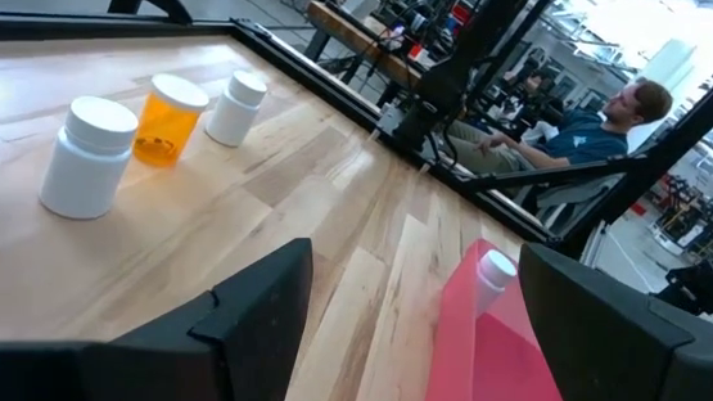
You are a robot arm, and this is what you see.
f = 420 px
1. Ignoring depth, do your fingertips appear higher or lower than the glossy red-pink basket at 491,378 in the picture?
Higher
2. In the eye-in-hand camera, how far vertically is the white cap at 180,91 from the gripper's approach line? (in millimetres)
17 mm up
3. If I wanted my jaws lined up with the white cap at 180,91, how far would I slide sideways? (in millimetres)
175 mm to the left
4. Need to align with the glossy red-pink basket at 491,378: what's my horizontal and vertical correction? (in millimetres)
88 mm to the right / 238 mm down
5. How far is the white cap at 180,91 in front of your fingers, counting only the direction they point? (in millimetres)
Approx. 242 mm
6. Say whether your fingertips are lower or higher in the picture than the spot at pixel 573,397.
Higher
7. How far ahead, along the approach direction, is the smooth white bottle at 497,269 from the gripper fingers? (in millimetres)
Approx. 262 mm
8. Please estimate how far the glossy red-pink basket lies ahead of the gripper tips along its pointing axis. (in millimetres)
Approx. 204 mm
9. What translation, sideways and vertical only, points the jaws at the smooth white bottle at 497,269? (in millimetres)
100 mm to the right / 157 mm down
